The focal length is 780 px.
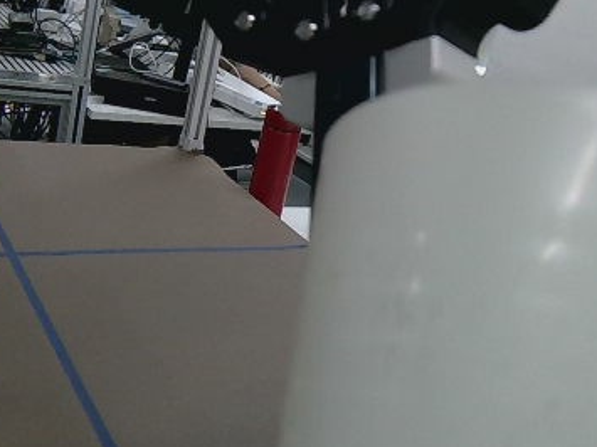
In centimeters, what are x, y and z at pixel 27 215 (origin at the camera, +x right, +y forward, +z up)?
(-33.2, 95.6, 1.0)

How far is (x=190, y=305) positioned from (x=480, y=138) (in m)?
0.740

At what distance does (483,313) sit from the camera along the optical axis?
114 millimetres

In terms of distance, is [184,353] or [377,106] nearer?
[377,106]

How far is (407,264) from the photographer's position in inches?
4.76

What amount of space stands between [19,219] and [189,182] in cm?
31.9

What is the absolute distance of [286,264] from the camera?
99.1cm

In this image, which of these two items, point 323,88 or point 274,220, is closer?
point 323,88

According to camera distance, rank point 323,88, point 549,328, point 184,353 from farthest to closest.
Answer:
1. point 184,353
2. point 323,88
3. point 549,328

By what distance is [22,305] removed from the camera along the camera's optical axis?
758 millimetres

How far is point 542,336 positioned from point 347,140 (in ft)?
0.158

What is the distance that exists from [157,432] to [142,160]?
0.699m

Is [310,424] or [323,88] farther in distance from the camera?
[323,88]

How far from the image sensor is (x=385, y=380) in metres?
0.120

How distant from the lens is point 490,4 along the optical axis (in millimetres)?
151

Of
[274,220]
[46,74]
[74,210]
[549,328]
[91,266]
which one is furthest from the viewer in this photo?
[46,74]

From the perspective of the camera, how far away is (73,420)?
61.3 centimetres

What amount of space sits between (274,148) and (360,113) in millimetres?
1144

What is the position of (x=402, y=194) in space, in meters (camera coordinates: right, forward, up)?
(0.016, 0.122, 0.005)

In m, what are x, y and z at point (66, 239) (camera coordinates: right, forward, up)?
(-0.274, 0.919, -0.019)

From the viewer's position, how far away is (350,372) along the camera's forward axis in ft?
0.408

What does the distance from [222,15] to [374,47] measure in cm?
4.5

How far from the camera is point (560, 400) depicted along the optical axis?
11.0cm
